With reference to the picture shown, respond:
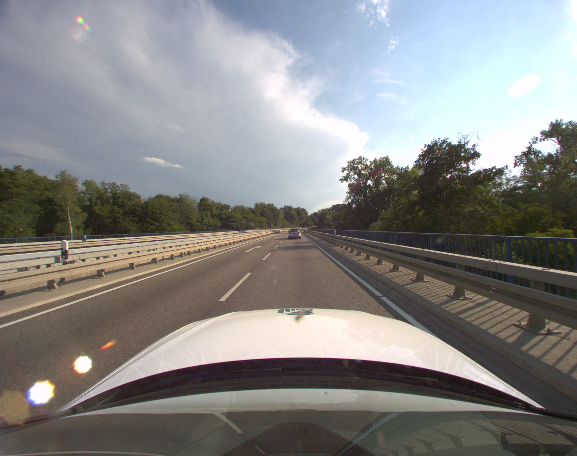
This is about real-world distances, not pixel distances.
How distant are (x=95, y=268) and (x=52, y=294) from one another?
53.4 inches

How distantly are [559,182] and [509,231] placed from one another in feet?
65.0

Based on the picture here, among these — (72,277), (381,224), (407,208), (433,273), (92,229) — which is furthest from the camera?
(92,229)

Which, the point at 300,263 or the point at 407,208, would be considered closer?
the point at 300,263

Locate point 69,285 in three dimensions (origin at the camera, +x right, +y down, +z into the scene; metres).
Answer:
(-6.05, 1.56, 5.84)

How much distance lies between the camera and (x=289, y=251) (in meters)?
13.8

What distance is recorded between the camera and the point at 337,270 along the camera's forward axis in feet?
24.8

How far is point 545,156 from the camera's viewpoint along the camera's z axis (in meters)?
35.8

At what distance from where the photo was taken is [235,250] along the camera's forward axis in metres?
14.9

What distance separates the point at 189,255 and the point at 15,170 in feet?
204

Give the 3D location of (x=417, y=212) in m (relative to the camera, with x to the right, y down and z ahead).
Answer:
(16.53, -1.82, 28.60)

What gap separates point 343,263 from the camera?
9.09m

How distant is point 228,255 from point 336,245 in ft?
26.0

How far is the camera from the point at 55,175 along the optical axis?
53031mm

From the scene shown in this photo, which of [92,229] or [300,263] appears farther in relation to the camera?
[92,229]

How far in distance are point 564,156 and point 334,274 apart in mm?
52135

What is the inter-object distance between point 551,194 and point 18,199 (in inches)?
3784

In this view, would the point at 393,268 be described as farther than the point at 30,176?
No

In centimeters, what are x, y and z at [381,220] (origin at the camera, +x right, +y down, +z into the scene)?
(1578, -111, 3828)

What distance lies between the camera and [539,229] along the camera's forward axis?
21.9m

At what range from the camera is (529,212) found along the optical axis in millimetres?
23335

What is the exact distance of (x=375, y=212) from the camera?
78.3 meters

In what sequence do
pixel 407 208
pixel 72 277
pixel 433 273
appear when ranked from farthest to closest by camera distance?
pixel 407 208, pixel 72 277, pixel 433 273
